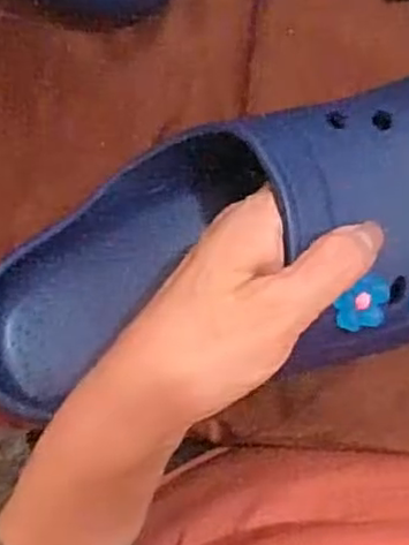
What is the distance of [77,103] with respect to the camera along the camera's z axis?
0.40m

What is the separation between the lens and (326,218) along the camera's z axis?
11.37 inches

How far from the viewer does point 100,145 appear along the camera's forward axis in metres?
0.40

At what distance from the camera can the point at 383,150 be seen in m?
0.31

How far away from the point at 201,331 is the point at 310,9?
219 millimetres

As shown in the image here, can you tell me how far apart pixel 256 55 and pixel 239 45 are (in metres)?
0.01

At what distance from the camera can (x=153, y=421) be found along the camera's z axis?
269mm

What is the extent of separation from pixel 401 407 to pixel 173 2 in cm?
24.1

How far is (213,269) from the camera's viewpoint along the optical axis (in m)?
0.27

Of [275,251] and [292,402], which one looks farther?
[292,402]

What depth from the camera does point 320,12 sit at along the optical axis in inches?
15.61

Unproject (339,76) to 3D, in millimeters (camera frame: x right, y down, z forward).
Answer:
(70, -102, 388)

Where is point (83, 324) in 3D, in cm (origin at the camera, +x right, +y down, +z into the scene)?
(-5.6, 2.4, 36.3)

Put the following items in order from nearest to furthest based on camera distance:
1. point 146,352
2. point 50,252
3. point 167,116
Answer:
point 146,352 → point 50,252 → point 167,116

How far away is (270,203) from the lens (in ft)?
0.93

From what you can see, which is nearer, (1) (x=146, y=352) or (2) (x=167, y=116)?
(1) (x=146, y=352)

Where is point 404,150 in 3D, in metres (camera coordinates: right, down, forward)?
(0.084, -0.051, 0.311)

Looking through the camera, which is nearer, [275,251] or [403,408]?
[275,251]

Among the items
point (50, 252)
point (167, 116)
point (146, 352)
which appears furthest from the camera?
point (167, 116)

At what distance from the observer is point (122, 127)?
1.296 ft

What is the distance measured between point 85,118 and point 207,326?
0.18m

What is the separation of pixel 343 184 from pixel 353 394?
0.12 m
